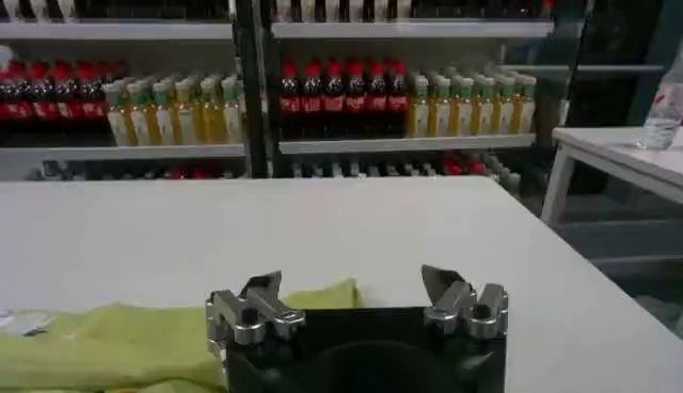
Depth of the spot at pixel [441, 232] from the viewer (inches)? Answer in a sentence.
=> The range from the camera to the spot at pixel [441, 232] is 19.6 in.
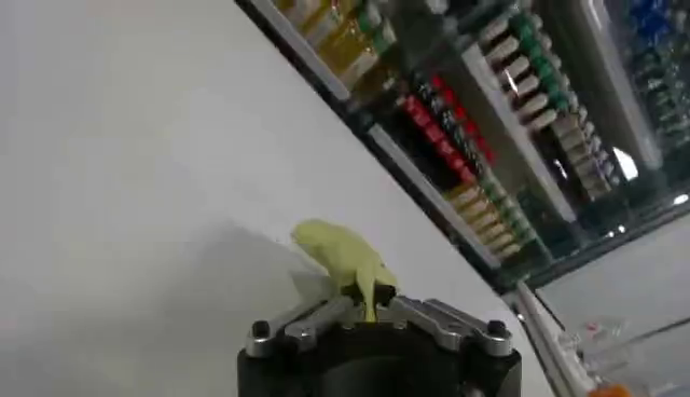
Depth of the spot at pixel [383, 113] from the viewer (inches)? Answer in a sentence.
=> The range from the camera to the spot at pixel [383, 113] is 39.9 in.
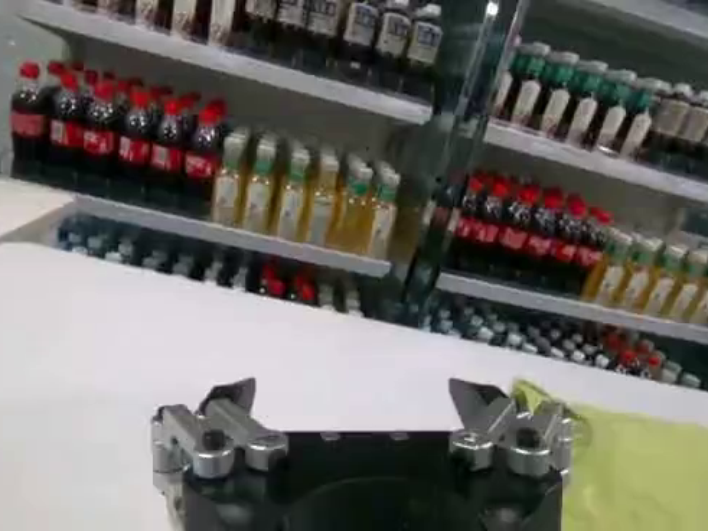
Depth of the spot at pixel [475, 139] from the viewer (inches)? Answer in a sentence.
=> The range from the camera to the spot at pixel [475, 139] is 38.6 in.
